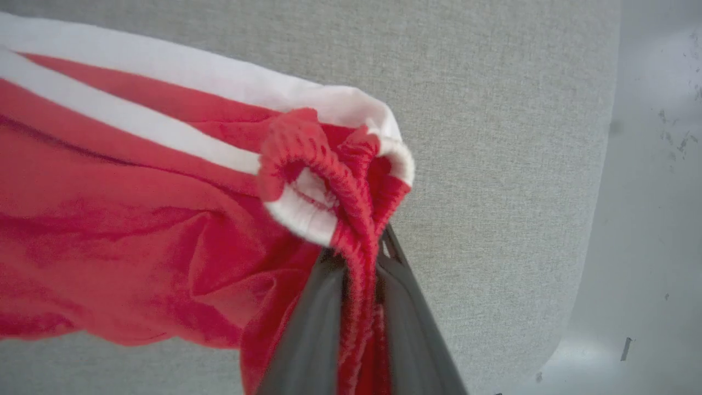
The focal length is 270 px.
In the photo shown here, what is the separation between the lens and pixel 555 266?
0.659ft

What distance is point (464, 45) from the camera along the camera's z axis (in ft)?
0.52

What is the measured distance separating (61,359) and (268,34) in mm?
207

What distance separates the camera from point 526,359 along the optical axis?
20.9 centimetres

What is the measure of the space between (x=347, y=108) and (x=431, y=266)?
4.28 inches

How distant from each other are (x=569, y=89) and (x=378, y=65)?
0.463ft

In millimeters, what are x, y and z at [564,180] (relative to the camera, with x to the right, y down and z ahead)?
(154, -11, 192)

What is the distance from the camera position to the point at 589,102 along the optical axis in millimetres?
189

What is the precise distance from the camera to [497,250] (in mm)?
184

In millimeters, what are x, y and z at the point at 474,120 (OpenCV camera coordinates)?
(76, -46, 166)

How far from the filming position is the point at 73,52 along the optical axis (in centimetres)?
11.9

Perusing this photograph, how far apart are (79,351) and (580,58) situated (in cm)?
36.1

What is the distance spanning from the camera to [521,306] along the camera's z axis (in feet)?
0.65

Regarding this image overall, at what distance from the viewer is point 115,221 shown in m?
0.13

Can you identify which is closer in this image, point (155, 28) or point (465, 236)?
point (155, 28)

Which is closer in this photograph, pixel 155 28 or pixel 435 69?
pixel 155 28

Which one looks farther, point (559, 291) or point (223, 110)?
point (559, 291)

